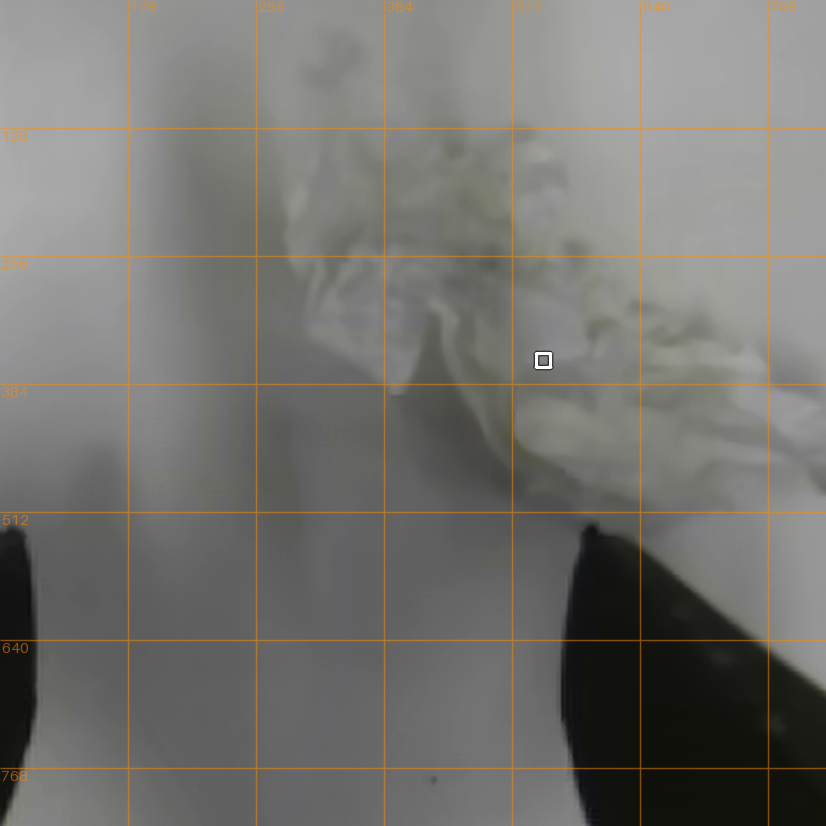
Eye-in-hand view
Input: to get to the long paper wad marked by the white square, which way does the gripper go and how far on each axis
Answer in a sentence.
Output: I'd say 3.7 cm to the right, 0.9 cm up and 5.4 cm forward.
